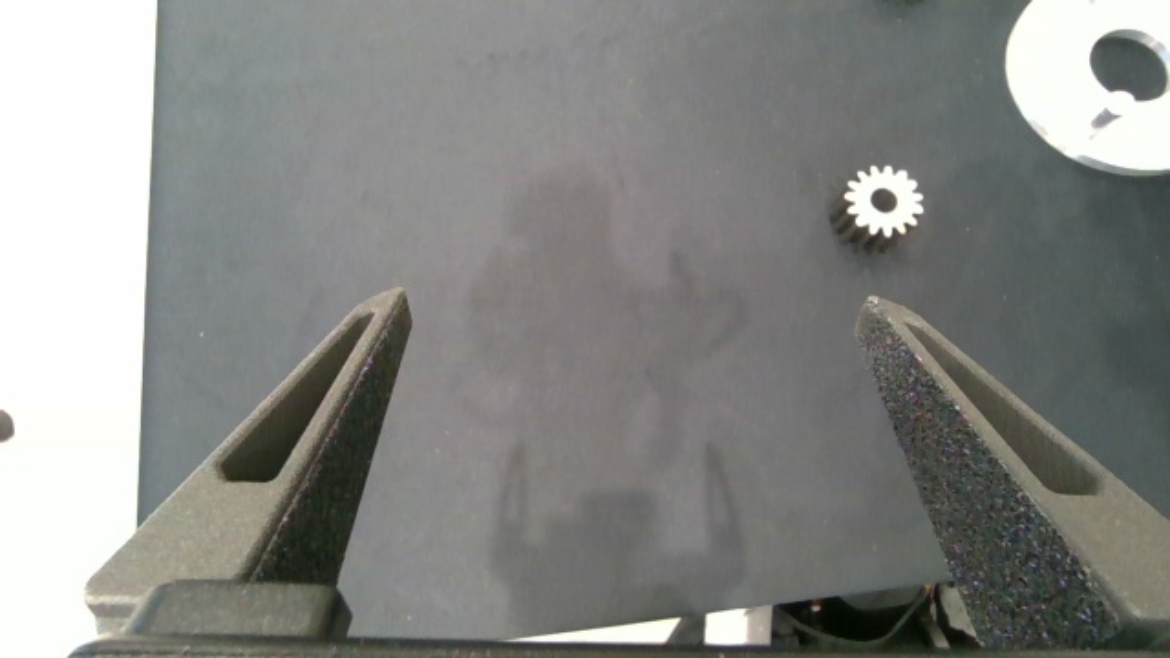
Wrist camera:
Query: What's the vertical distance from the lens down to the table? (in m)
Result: It's 0.331 metres up.
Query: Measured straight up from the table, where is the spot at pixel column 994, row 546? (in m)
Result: Its height is 0.242 metres.
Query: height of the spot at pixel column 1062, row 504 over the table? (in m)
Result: Its height is 0.252 metres.
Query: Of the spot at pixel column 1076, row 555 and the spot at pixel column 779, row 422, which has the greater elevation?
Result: The spot at pixel column 1076, row 555 is higher.
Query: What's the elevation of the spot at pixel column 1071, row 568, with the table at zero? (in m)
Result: It's 0.256 metres up.
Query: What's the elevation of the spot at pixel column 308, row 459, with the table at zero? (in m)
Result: It's 0.252 metres up.
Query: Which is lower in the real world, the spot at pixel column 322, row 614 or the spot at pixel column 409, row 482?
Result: It's the spot at pixel column 409, row 482.
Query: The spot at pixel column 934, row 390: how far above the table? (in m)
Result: It's 0.233 metres up.
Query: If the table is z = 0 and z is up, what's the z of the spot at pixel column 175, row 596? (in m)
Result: Its height is 0.269 metres.
